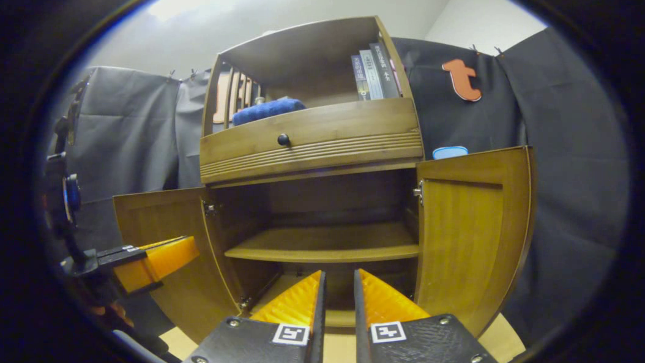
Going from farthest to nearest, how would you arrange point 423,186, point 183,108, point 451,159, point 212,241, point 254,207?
1. point 183,108
2. point 254,207
3. point 212,241
4. point 423,186
5. point 451,159

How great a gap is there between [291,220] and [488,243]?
72.1 cm

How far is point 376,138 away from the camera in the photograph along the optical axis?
1.218ft

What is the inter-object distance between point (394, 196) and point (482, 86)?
0.842 meters

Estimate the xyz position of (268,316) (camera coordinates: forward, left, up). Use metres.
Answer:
(0.078, 0.030, -0.078)

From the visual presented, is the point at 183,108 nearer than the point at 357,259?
No

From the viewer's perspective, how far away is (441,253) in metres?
0.258

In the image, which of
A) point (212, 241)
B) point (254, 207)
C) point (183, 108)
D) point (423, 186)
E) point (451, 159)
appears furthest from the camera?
point (183, 108)

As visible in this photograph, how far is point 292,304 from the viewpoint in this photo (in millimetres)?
92

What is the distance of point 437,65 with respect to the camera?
28.93 inches

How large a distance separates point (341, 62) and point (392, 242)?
2.811 feet

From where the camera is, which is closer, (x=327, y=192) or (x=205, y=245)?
(x=205, y=245)

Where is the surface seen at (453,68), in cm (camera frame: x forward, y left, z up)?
(70.7, -66.3, 69.4)

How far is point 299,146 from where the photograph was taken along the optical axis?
0.410m

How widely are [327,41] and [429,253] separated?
863 millimetres

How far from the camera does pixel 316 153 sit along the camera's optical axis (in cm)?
39.8

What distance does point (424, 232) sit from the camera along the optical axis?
0.340 m

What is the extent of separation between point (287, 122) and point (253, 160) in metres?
0.125

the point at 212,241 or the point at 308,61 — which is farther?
the point at 308,61

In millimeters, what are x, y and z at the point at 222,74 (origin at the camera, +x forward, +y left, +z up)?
(899, 601, 713)

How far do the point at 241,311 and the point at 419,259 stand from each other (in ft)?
1.750

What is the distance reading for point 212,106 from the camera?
546mm

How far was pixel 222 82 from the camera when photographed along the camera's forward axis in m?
0.905
